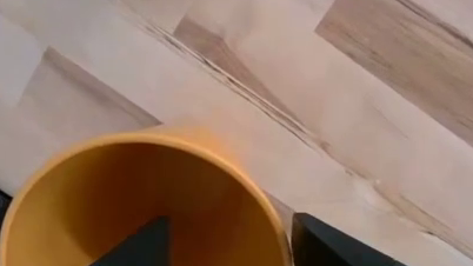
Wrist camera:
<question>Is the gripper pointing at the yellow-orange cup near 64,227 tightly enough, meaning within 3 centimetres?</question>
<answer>no</answer>
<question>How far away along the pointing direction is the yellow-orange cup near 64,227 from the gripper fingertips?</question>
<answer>~30 millimetres</answer>
